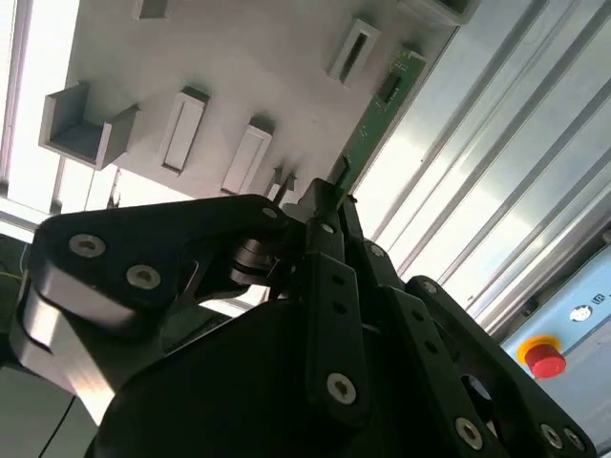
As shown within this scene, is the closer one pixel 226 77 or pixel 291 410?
pixel 291 410

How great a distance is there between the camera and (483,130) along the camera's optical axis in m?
0.268

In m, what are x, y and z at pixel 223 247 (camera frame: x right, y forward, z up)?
(-0.022, 0.104, -0.006)

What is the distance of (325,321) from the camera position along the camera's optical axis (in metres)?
0.078

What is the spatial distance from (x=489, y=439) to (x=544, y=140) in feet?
0.880

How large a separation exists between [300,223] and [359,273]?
0.025 metres

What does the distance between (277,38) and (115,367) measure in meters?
0.217

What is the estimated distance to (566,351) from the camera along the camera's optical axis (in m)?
0.339

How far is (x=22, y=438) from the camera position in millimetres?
1240

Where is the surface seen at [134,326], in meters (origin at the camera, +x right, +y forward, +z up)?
(-0.032, 0.070, -0.019)

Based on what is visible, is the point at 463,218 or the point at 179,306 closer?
the point at 179,306

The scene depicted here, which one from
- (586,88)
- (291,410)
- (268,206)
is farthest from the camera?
(586,88)

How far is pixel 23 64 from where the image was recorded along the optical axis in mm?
243

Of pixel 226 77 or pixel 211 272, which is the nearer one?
pixel 211 272

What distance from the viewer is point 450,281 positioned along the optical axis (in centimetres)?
33.7

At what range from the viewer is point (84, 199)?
0.294 m

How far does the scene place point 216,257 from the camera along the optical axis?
4.36 inches

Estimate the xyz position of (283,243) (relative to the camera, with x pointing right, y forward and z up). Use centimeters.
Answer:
(-0.6, 11.7, -0.5)

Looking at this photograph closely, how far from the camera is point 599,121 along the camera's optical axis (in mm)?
265

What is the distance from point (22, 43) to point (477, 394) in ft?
1.010

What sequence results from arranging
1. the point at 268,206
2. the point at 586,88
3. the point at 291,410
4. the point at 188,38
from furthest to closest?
the point at 586,88
the point at 188,38
the point at 268,206
the point at 291,410

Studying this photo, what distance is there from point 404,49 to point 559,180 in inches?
6.42

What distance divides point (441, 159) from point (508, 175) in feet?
0.180
